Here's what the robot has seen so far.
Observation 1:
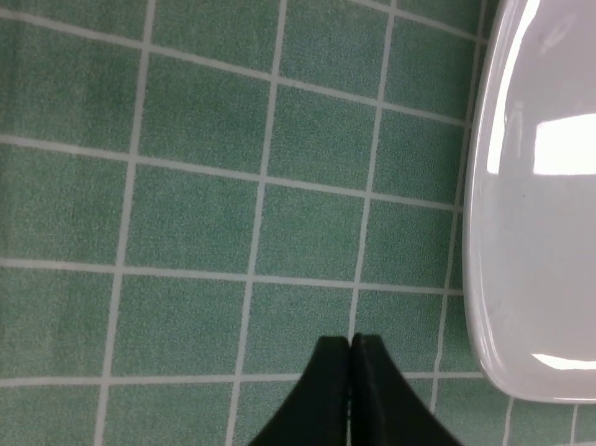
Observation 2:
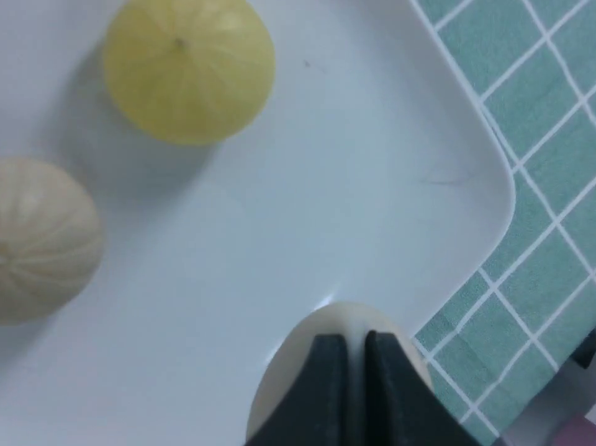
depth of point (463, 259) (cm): 25.9
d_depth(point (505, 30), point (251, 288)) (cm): 4.1
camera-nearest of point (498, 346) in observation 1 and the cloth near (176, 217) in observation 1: cloth near (176, 217) in observation 1
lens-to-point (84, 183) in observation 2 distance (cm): 19.8
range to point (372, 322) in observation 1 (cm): 23.6
